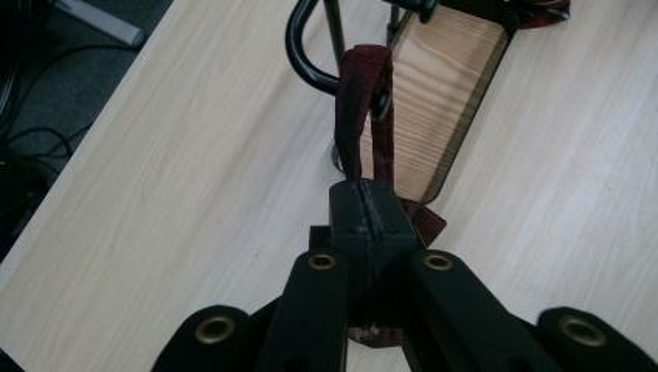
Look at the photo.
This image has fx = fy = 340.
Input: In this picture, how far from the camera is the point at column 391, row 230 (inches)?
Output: approximately 3.2 inches
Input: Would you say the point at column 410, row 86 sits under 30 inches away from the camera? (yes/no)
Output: yes
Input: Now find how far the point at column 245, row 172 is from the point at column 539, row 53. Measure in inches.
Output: approximately 12.0 inches
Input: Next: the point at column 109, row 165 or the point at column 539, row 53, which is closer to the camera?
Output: the point at column 539, row 53
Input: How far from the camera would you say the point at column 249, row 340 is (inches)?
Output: approximately 2.2 inches
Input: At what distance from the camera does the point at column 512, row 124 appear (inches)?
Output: approximately 12.0 inches
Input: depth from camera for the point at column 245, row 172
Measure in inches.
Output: approximately 13.4 inches
